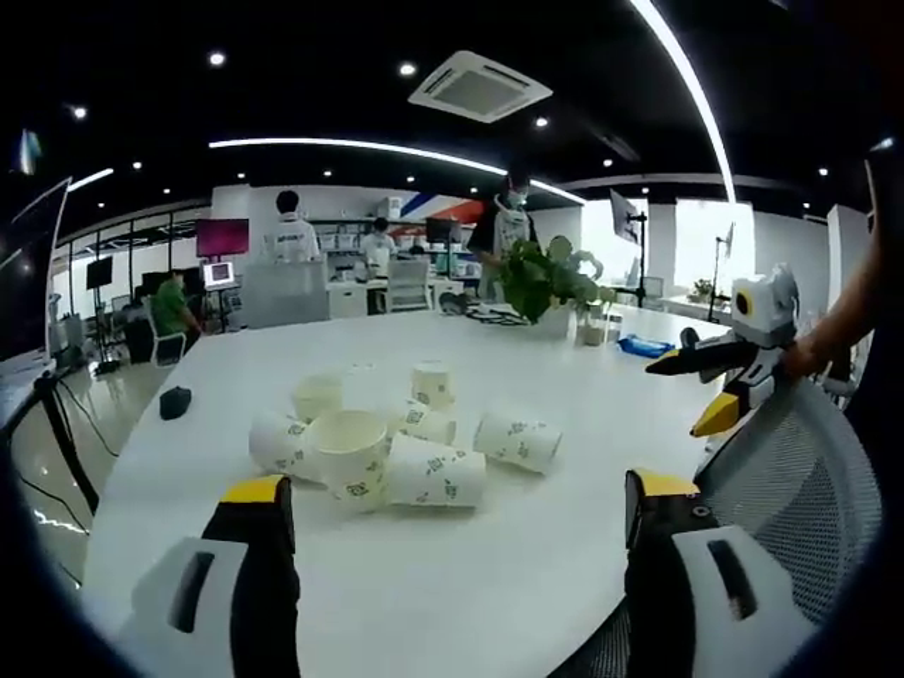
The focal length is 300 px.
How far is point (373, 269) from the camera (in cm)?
415.9
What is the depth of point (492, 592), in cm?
16.2
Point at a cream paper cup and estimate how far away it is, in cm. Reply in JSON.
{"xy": [431, 380], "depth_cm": 38.3}
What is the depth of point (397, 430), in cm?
31.3
